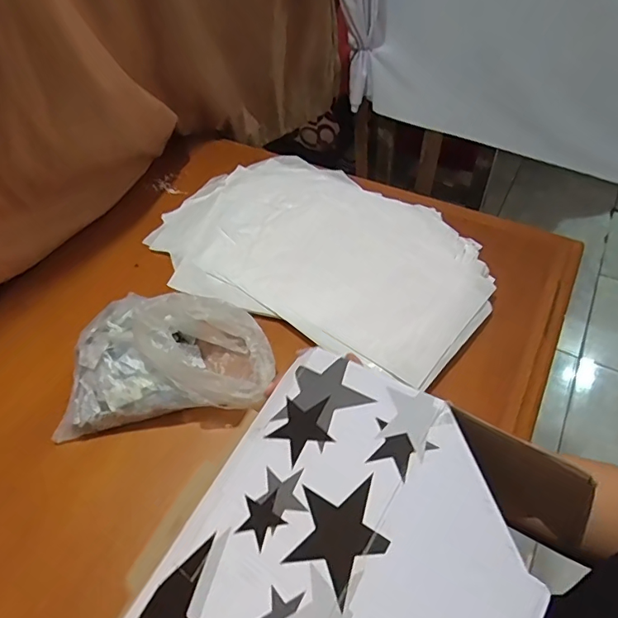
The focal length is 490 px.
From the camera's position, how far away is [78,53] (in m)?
0.629

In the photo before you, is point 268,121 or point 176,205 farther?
point 268,121

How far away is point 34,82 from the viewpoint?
625 mm

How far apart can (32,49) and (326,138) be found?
147.5cm

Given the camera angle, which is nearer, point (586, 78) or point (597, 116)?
point (586, 78)

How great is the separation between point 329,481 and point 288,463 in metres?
0.030

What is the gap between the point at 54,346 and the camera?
28.60 inches

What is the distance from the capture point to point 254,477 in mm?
309

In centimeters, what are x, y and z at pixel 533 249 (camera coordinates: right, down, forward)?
(34.9, -9.2, 75.6)

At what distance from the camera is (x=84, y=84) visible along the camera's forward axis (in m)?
0.660

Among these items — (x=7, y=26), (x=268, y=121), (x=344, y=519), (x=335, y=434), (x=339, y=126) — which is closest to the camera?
(x=344, y=519)

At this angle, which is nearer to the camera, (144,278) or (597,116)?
(144,278)

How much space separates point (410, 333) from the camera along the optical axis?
2.149ft

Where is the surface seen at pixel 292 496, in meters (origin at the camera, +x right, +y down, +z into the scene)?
(-0.010, 0.113, 0.291)

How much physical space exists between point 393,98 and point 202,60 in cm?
42.8

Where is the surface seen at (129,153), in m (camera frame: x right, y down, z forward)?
(-0.304, -0.264, 0.822)

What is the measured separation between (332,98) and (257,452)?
110.9cm

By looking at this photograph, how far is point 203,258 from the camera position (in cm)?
73.9

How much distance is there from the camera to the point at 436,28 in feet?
3.573

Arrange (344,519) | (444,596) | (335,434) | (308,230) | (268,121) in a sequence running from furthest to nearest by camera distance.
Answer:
(268,121), (308,230), (335,434), (344,519), (444,596)

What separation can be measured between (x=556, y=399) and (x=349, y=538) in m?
1.468

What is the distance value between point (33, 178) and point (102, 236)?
0.497 ft

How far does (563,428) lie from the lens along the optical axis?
1.490 metres
